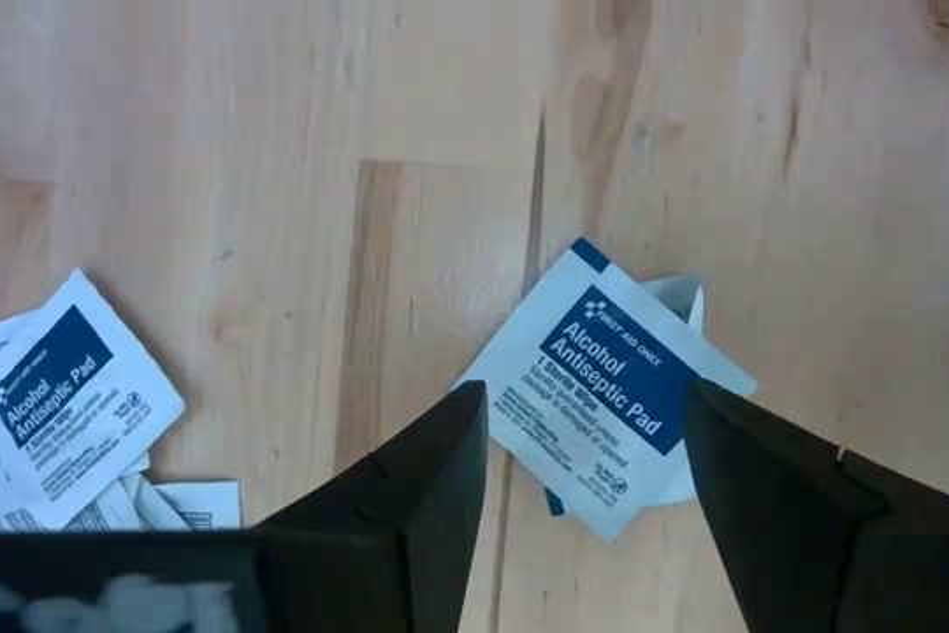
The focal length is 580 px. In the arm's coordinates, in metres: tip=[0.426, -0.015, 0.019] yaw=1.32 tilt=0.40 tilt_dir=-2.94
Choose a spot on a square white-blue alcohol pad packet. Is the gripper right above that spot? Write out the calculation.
Square white-blue alcohol pad packet: pixel (603, 392)
Where the gripper would land: (605, 398)
Error right in the picture ≈ 0.000 m
Error up in the picture ≈ 0.001 m
Picture right, in the arm's axes = (cos(yaw), sin(yaw)) = (cos(1.32), sin(1.32)) = (0.248, 0.969)
Picture up, in the arm's axes = (-sin(yaw), cos(yaw)) = (-0.969, 0.248)
Move = error right × picture right + error up × picture up = 0.000 × (0.248, 0.969) + 0.001 × (-0.969, 0.248) = (-0.001, 0.000) m
Target = tip + move = (0.426, -0.015) + (-0.001, 0.000) = (0.425, -0.015) m
Length of the move = √((-0.001)² + 0.000²) = 0.001 m
Lined up (within 0.02 m)? 0.001 < 0.02, so yes
